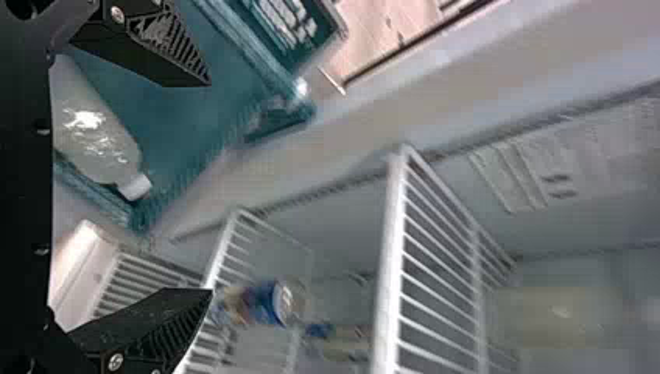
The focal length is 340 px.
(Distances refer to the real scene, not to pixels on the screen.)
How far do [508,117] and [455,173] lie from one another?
8.9 centimetres

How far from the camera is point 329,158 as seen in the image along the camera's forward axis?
1.231 feet

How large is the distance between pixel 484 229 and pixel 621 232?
6.00 inches

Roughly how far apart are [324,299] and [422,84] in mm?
523

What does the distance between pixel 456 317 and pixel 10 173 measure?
342 millimetres

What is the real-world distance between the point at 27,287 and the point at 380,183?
0.345 metres

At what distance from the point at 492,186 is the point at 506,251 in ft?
0.573

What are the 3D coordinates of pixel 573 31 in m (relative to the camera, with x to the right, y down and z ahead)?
(0.156, -0.100, 0.219)

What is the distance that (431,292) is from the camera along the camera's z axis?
0.298 metres

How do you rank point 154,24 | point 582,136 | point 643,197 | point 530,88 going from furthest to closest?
1. point 643,197
2. point 582,136
3. point 530,88
4. point 154,24

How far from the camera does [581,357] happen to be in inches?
16.69

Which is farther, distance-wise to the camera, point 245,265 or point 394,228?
point 245,265

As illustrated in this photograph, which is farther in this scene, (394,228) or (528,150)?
(528,150)

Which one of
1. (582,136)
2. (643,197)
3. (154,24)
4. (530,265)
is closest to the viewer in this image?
(154,24)

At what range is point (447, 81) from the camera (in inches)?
10.54

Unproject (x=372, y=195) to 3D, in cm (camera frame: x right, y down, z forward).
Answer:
(4.7, 1.3, 42.3)

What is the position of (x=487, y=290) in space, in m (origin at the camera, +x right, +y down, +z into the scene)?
(0.176, 0.121, 0.387)

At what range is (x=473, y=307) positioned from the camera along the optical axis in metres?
0.357

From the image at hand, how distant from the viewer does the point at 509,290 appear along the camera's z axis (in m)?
0.364

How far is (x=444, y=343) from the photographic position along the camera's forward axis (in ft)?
0.978

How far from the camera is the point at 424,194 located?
34.6 centimetres

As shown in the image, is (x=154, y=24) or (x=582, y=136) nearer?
(x=154, y=24)

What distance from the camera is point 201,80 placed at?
6.69 inches
